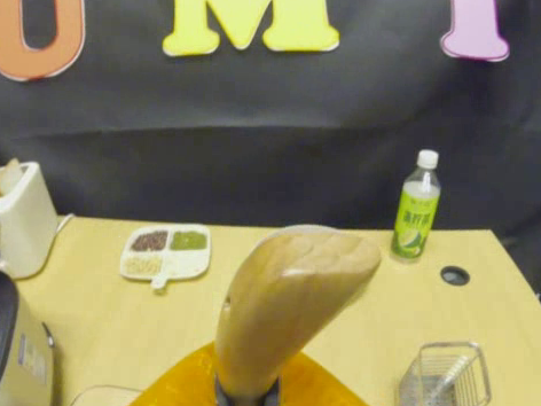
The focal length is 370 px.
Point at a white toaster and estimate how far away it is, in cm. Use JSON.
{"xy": [24, 218], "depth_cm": 58.8}
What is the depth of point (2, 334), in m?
0.288
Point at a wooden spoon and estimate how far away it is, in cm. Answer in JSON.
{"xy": [293, 302], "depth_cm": 7.8}
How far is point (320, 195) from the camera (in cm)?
82.1
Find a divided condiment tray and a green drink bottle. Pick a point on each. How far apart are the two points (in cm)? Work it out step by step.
Divided condiment tray: pixel (166, 251), depth ≈ 65.9 cm
Green drink bottle: pixel (414, 207), depth ≈ 55.0 cm
Gap across the image ≈ 42.5 cm
Depth gap = 65.9 − 55.0 = 10.9 cm
Total distance = √(gap across the image² + depth gap²) = √(42.5² + 10.9²) = 43.9 cm
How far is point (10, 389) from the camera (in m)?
0.252
